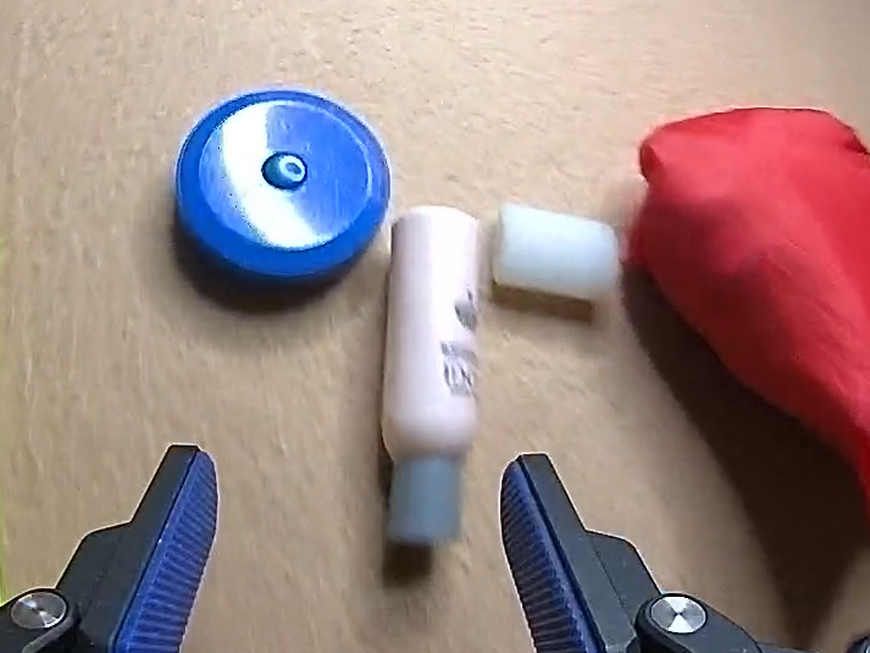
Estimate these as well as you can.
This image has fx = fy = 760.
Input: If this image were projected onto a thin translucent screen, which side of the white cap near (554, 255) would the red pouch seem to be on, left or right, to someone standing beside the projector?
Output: right
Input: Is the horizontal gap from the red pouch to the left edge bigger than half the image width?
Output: yes
